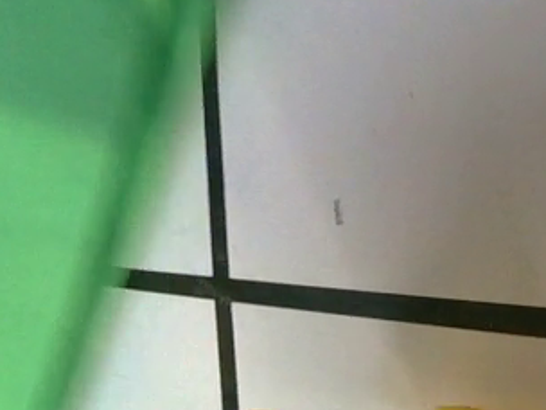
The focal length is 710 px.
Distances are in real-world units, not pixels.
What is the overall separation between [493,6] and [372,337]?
4.9 centimetres

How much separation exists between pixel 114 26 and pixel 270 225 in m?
0.046

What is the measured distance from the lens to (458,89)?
0.091 m

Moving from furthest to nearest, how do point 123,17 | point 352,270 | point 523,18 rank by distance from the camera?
point 123,17 → point 352,270 → point 523,18

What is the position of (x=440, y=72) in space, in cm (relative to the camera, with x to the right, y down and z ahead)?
(2.2, -1.8, 9.2)

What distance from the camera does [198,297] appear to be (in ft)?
0.415

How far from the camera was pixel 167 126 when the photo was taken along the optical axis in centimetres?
12.7

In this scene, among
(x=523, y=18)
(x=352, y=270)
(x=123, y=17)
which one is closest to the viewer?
(x=523, y=18)

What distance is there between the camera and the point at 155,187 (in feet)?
0.429

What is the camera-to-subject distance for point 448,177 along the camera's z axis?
93 millimetres

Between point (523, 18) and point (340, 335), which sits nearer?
point (523, 18)

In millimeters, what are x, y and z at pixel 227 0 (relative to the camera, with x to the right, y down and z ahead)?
(-7, -33, 115)

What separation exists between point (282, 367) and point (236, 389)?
1.2 cm

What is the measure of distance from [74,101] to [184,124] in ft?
0.072

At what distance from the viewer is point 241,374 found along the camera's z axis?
0.399ft

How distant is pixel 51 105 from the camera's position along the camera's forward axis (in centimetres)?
13.2

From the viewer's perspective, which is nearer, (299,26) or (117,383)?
(299,26)

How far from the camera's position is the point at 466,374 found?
0.310 feet

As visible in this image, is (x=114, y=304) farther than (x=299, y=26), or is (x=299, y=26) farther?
(x=114, y=304)

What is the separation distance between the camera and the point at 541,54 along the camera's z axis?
8.3cm

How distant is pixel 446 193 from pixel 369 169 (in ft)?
0.041

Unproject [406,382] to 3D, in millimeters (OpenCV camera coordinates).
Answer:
(19, 25, 101)
